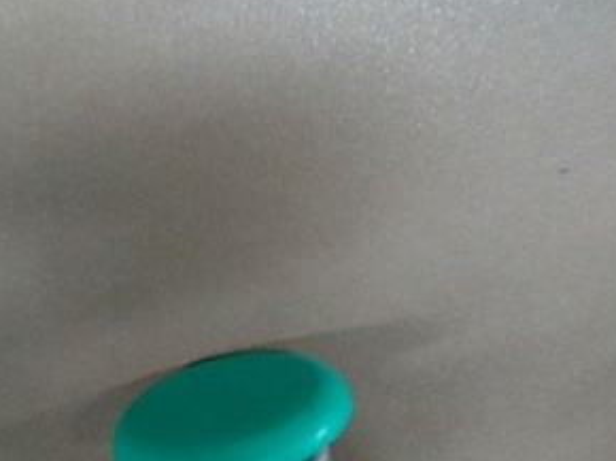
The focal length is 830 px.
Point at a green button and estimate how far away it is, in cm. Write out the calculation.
Position in the image: (224, 432)
Opposite edges: (116, 459), (351, 401)
Size in the image = √((351 - 116)² + (459 - 401)²) = 242 px
True size ≈ 3.7 cm
Depth = focal length · true size / size in the image = 830 · 3.7 / 242 = 12.7 cm
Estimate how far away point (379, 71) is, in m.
0.135
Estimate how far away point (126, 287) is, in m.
0.139
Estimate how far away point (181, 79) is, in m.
0.131
